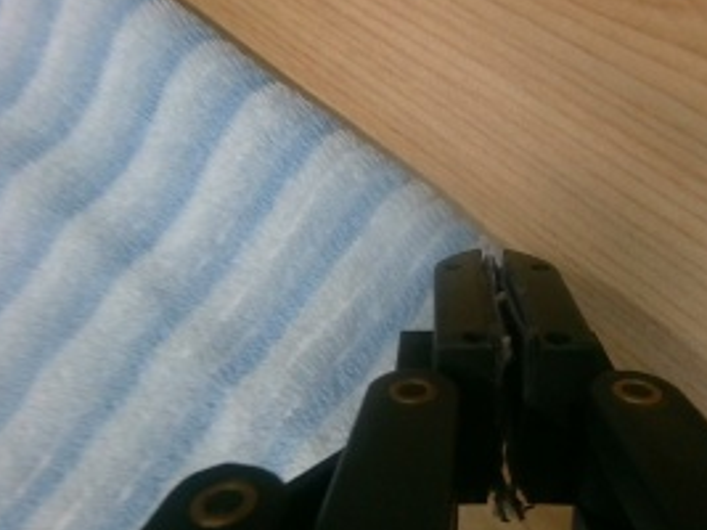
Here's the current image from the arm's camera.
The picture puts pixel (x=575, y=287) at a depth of 0.115 m.
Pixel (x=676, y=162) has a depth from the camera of 0.115 m.
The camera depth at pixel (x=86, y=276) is 0.146 m.
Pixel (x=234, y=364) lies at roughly 0.131 m from the camera.
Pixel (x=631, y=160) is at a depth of 0.118 m.
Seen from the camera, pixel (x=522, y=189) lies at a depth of 0.123 m.
